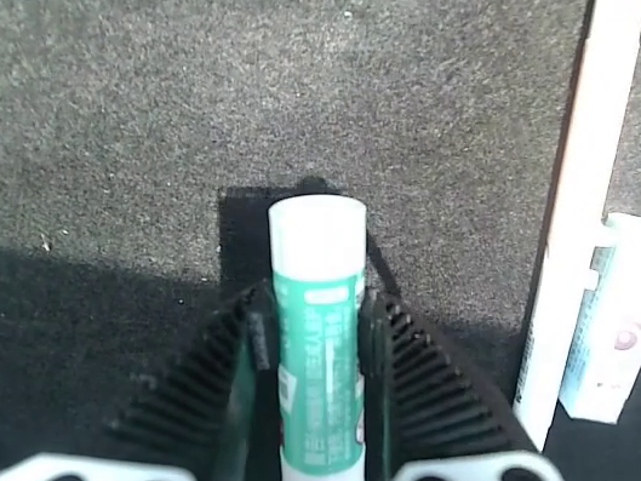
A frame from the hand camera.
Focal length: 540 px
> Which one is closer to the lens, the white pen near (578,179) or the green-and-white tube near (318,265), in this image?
It looks like the green-and-white tube is nearer.
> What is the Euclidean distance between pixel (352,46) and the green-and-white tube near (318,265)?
Best guess: 2.4 inches.
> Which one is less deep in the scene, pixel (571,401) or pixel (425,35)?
Pixel (425,35) is closer.
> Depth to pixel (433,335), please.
About 4.6 inches.
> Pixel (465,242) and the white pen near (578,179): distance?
Around 1.4 inches, point to point.
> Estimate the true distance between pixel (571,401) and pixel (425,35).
About 4.5 inches apart.
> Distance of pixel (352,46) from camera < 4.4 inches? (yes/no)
no
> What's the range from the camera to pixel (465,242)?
Looks like 6.3 inches.
